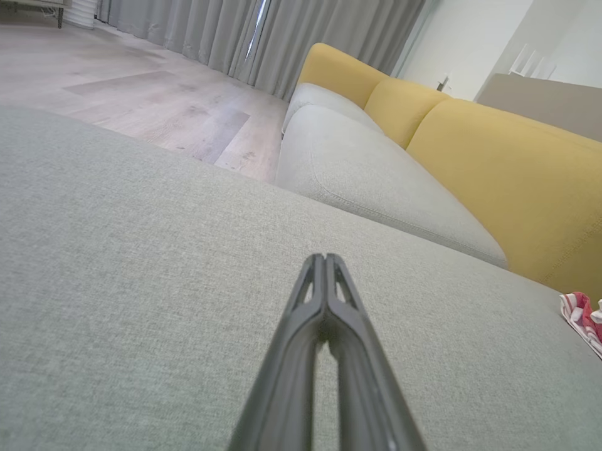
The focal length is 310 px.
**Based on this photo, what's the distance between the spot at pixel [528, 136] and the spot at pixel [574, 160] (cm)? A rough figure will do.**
Best guess: 20cm.

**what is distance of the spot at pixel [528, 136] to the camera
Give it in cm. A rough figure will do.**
About 88cm.

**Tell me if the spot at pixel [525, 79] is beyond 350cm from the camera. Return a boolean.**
false

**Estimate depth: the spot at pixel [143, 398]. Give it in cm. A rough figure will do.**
Looks like 14cm.

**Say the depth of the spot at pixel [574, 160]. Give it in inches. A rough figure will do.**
I'd say 28in.

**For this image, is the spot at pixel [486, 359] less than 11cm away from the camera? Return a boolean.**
false

